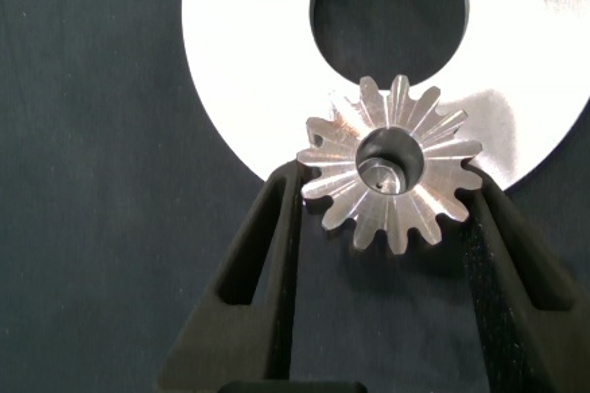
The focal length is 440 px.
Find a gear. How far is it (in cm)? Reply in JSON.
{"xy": [387, 155], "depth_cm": 11.6}
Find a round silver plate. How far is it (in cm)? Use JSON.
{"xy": [519, 76], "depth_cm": 13.3}
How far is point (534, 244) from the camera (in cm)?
8.9
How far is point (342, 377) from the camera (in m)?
0.16
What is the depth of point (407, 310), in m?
0.16
